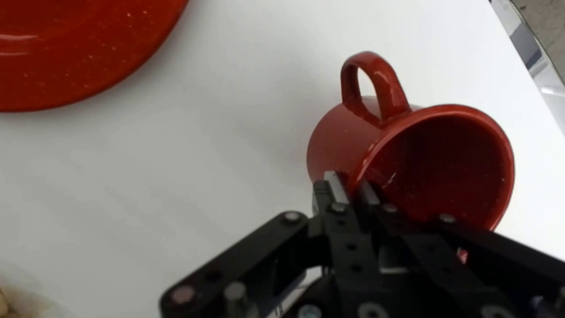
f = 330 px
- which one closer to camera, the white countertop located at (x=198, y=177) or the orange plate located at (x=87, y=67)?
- The orange plate
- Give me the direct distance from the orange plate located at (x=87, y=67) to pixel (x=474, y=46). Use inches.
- 10.8 inches
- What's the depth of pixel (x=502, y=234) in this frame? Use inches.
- 12.0 inches
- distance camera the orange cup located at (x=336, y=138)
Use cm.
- 18.1 centimetres
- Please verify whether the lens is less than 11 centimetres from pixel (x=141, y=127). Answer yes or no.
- No
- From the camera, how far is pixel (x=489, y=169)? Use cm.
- 17.4 centimetres
